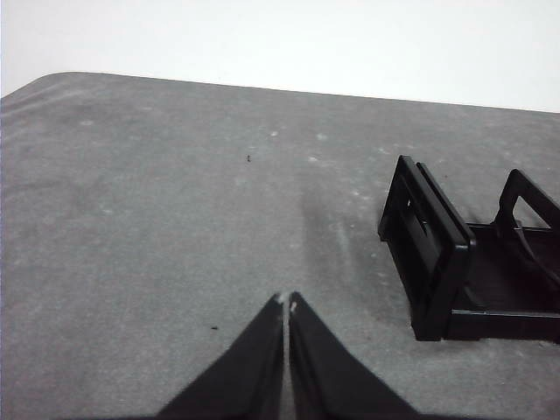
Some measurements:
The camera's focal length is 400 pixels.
Input: What distance is pixel (x=93, y=45) from the camera at?
Output: about 66.6 centimeters
Input: Which one is more in the foreground, pixel (x=415, y=263) or pixel (x=178, y=62)?
Output: pixel (x=415, y=263)
Input: Compared with pixel (x=473, y=224), is pixel (x=362, y=290) closer to the camera? (yes/no)
Output: yes
Input: I'd like to know the distance between pixel (x=178, y=62) and pixel (x=116, y=154).
Output: about 29.9 centimeters
Input: Order pixel (x=116, y=154) and pixel (x=357, y=26) by distance to the camera: which is closest?
Output: pixel (x=116, y=154)
Input: What is the direct line distance between pixel (x=362, y=290) and pixel (x=473, y=224)?
Output: about 13.1 centimeters
